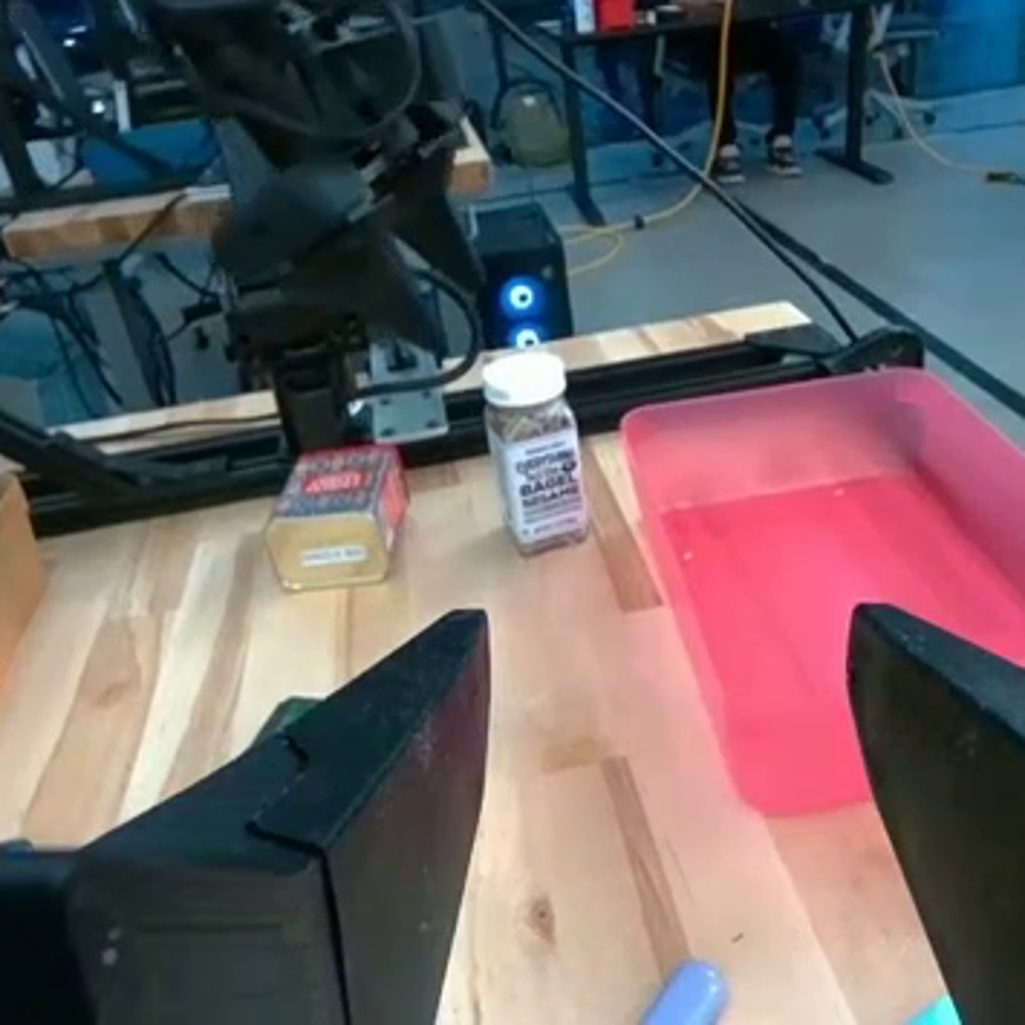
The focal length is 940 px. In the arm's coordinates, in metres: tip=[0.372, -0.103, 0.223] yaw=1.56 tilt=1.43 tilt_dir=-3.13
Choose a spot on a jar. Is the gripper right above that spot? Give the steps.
Jar: pixel (535, 448)
Going straight down, the gripper lands: below the picture
Gap right in the picture ~ -0.069 m
Gap up in the picture ~ 0.388 m
Picture right, in the arm's axes = (cos(yaw), sin(yaw)) = (cos(1.56), sin(1.56)) = (0.011, 1.000)
Picture up, in the arm's axes = (-sin(yaw), cos(yaw)) = (-1.000, 0.011)
Move = gap right * picture right + gap up * picture up = -0.069 * (0.011, 1.000) + 0.388 * (-1.000, 0.011) = (-0.389, -0.065) m
Target = tip + move = (0.372, -0.103) + (-0.389, -0.065) = (-0.017, -0.168) m
Length of the move = sqrt((-0.389)**2 + (-0.065)**2) = 0.394 m
Lined up (within 0.02 m)? 0.394 >= 0.02, so no
